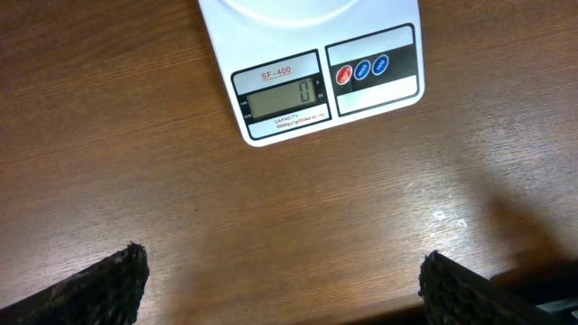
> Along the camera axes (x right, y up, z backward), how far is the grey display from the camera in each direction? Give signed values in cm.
(-0.1, 5.2, -22.9)
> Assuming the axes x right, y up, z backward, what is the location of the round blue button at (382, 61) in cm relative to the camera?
(7.2, 7.8, -22.5)
